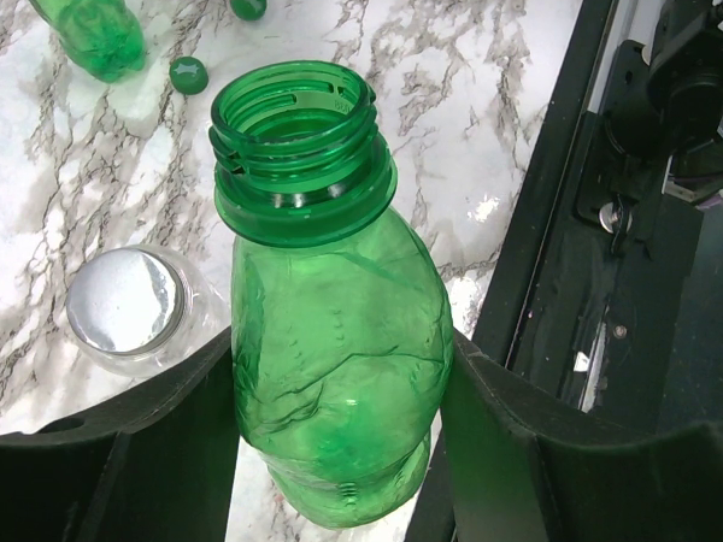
Looking at this photo, what's the depth of point (441,219)? Round it. -> Around 0.39 m.
Please give distance of point (513,325) from point (647,396). Round it. -> Around 0.12 m.
What's the distance from my viewpoint to point (530,175)? Round it. -> I'd estimate 0.41 m.
Estimate depth: point (366,429). Round it. -> 0.11 m, roughly.
